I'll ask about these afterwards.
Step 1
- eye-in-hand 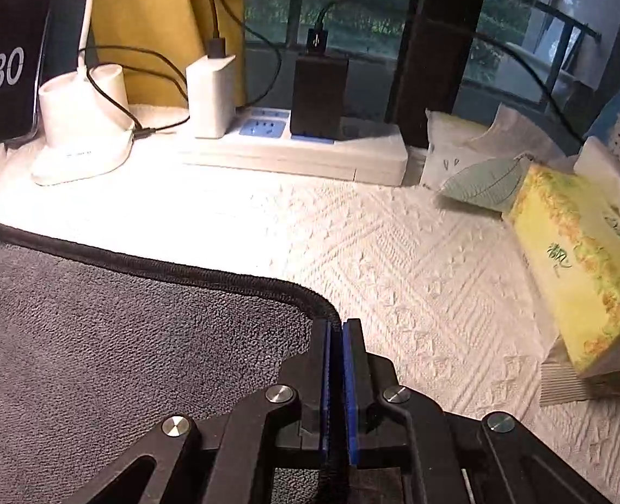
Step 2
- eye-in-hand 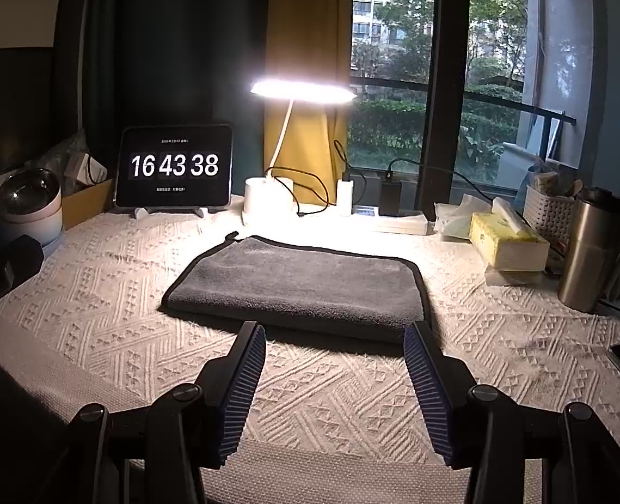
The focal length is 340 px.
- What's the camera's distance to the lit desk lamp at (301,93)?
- Roughly 45.2 cm.
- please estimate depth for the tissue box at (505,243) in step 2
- Roughly 41.5 cm.
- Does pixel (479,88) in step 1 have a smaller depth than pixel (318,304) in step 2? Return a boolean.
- False
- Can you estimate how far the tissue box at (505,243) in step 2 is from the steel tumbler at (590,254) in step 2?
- Roughly 12.8 cm.
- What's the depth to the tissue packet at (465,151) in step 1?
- Roughly 24.2 cm.
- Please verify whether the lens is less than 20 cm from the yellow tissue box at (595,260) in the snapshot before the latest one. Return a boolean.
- True
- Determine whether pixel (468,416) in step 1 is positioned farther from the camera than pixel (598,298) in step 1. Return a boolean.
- True
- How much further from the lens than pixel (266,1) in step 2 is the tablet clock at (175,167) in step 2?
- Roughly 12.6 cm.
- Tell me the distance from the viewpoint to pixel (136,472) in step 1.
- Roughly 5.5 cm.
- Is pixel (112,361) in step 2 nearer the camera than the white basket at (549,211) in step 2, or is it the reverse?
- Pixel (112,361) in step 2.
